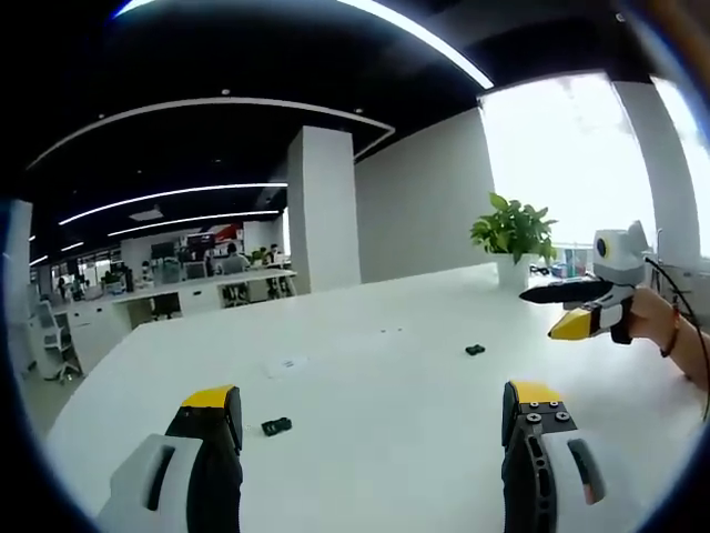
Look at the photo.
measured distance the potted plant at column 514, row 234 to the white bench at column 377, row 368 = 0.70 m
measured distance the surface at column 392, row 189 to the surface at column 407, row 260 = 1.06 m
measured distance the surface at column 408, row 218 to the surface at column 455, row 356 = 2.92 m
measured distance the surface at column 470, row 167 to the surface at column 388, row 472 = 2.71 m
